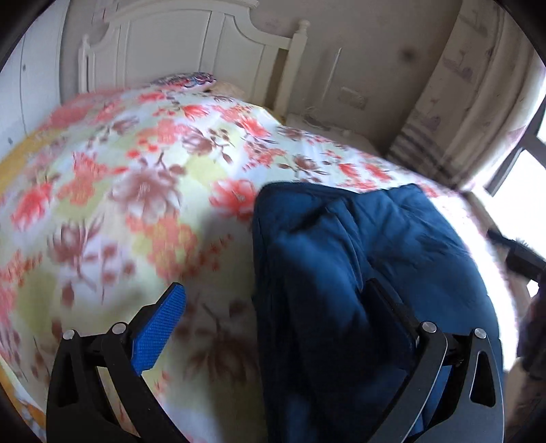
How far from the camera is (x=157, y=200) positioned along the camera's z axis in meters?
0.186

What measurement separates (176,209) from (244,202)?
92mm

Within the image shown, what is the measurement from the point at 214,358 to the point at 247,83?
118.3 centimetres

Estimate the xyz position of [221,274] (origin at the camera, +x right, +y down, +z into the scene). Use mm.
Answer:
(-50, 46, 192)

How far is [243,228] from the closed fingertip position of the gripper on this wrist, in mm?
115

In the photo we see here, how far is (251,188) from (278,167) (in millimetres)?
80

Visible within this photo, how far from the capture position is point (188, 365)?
0.128 metres

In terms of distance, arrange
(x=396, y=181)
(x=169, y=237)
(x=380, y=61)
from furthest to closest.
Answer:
(x=380, y=61)
(x=396, y=181)
(x=169, y=237)

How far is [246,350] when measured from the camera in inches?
5.90

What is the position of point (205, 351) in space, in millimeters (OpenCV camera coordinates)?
(-55, 101, 140)

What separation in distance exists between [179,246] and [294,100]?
3.648ft

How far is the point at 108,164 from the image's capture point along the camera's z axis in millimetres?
181

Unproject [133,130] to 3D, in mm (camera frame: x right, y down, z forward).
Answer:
(-204, -139, 232)

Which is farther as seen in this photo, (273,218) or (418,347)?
(273,218)

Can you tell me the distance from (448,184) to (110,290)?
94.0cm

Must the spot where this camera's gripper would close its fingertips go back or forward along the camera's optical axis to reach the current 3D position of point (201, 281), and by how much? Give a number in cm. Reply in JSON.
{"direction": "forward", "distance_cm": 5.0}

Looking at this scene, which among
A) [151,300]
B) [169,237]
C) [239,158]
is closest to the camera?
[151,300]

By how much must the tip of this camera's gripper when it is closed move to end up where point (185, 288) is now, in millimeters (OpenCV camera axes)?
(-79, 21, 38)

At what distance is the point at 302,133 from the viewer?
1.570 ft

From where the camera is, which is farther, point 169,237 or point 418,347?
point 169,237

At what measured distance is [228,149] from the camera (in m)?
0.307

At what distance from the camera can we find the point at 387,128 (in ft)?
3.533

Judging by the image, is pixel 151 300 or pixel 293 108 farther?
pixel 293 108

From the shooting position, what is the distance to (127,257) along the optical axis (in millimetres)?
141

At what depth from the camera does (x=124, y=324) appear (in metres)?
0.064

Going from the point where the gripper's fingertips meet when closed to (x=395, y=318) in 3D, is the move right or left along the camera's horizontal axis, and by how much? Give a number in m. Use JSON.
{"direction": "right", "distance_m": 0.052}

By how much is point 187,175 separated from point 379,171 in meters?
0.431
